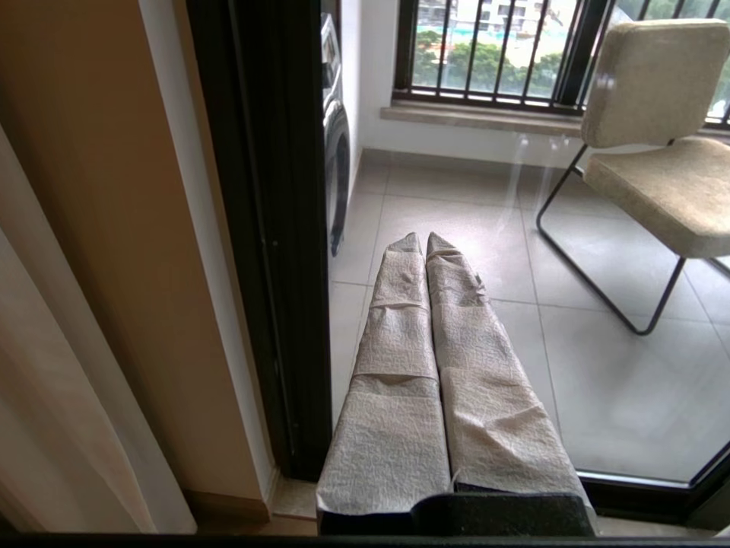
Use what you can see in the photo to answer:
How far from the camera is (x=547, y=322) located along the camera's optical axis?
1.597 m

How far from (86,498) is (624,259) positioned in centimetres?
176.9

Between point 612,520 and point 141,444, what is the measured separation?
105.7cm

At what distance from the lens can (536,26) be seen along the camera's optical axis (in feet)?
6.259

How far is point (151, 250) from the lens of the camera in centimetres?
61.7

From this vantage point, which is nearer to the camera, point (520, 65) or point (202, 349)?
point (202, 349)

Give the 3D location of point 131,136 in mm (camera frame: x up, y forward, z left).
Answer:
(140, 520, 239)

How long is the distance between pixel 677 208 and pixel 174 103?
1.385 meters

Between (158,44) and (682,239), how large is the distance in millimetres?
1373

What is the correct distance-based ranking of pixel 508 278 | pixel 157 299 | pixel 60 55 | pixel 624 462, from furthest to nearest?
pixel 508 278, pixel 624 462, pixel 157 299, pixel 60 55

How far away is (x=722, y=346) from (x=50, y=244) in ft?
5.918

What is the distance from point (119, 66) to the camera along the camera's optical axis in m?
0.474

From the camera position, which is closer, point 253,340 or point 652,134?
point 253,340

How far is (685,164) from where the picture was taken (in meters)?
1.594

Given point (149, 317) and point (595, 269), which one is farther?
point (595, 269)

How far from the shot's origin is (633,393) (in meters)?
1.409

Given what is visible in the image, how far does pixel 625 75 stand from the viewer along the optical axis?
150.8 centimetres

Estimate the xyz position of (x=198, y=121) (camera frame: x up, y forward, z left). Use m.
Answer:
(0.174, 0.579, 0.190)

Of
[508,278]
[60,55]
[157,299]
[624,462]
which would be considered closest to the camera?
[60,55]

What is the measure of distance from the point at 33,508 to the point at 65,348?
0.285m

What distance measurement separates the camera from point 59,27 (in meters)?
0.456

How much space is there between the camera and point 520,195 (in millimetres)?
2031

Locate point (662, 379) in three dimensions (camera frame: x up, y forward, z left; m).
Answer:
(-0.319, 1.444, -0.897)
